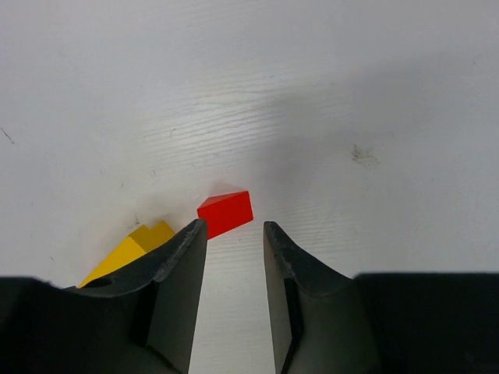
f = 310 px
Question: Suppose a caption reads 'the yellow block seen at <144, 239> appears on the right side of the red block seen at <226, 212>'. Is the caption in error?
Answer: yes

Question: If the image were cropped to keep only x >= width / 2, would the yellow block seen at <144, 239> be cut out?
Answer: yes

